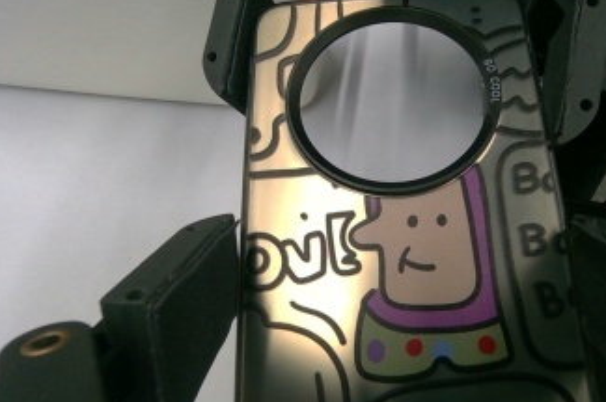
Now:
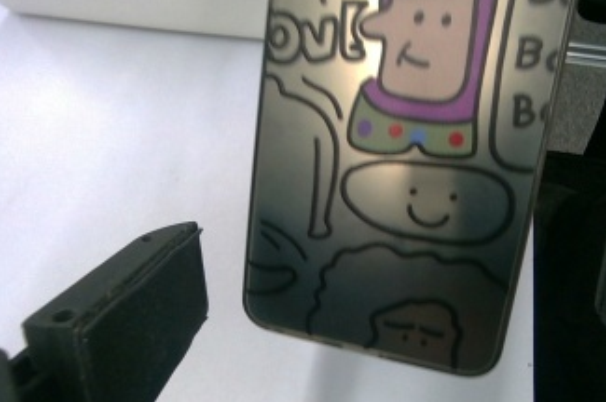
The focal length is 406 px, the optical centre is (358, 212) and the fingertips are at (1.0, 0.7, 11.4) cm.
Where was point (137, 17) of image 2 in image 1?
[84, 85]
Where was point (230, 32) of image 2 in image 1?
[183, 99]
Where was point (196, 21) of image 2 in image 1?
[147, 89]
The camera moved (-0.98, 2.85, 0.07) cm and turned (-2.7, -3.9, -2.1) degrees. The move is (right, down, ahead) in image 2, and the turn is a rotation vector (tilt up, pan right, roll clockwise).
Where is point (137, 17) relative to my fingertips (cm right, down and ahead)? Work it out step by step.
Match in image 1: (84, 85)
Lens distortion: small
Corrected for the turn = (84, 85) rotated by (2.7, 3.9, 2.1) degrees = (123, 60)
Parallax in y = 60 − 17 = 43 px
Pixels from centre = 60 − 212 = -152 px
Depth = (focal length × move down − pixels from centre × move ahead) / parallax = (406 × 2.85 − (-152) × 0.07) / 43 = (1157.1 − (-10.64)) / 43 = 1167.74 / 43 = 27.2 cm
Right of the camera ≈ -15.0 cm
Down from the camera ≈ -13.2 cm
From the fingertips = (right, down, depth) − fingertips = (-15.0, -13.2, 27.2) − (1.0, 0.7, 11.4) = (-16.0, -13.9, 15.8) cm
Between the fingers? no
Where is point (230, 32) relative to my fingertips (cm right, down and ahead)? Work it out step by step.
Match in image 1: (183, 99)
Lens distortion: small
Corrected for the turn = (183, 99) rotated by (2.7, 3.9, 2.1) degrees = (217, 76)
Parallax in y = 76 − 32 = 44 px
Pixels from centre = 76 − 212 = -136 px
Depth = (focal length × move down − pixels from centre × move ahead) / parallax = (406 × 2.85 − (-136) × 0.07) / 44 = (1157.1 − (-9.52)) / 44 = 1166.62 / 44 = 26.5 cm
Right of the camera ≈ -8.5 cm
Down from the camera ≈ -11.9 cm
From the fingertips = (right, down, depth) − fingertips = (-8.5, -11.9, 26.5) − (1.0, 0.7, 11.4) = (-9.5, -12.6, 15.1) cm
Between the fingers? no
